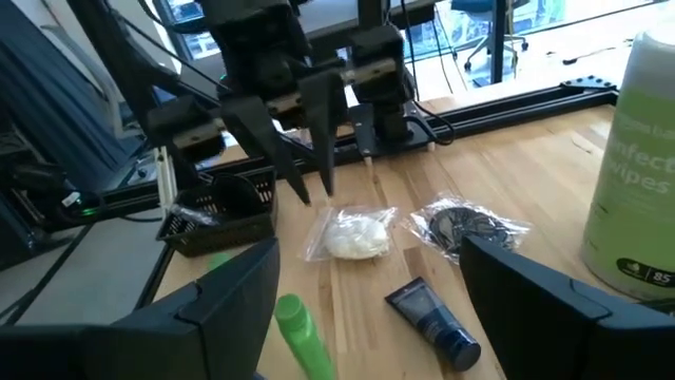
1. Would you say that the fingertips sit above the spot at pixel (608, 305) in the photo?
Yes.
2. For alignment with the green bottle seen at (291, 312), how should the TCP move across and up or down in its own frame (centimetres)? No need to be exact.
Left by 5 centimetres and down by 12 centimetres.
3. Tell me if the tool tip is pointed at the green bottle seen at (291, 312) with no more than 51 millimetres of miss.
No.
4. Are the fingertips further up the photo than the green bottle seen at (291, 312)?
Yes.
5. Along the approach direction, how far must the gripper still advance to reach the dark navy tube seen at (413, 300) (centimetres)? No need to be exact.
18 centimetres.
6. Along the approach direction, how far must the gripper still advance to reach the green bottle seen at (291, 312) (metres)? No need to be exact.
0.10 metres.
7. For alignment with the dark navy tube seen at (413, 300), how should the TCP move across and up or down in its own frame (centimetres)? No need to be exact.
Right by 6 centimetres and down by 16 centimetres.
